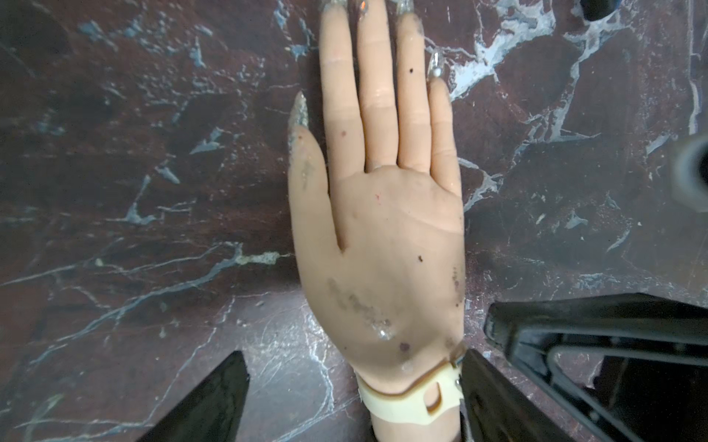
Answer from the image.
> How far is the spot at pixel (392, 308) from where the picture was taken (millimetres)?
105 mm.
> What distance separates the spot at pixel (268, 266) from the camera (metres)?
0.13 m.
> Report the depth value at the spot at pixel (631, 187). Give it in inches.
8 in.
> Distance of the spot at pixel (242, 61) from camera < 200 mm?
Yep.
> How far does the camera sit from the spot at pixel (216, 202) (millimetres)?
118 mm.
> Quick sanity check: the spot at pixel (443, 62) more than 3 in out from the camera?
Yep.
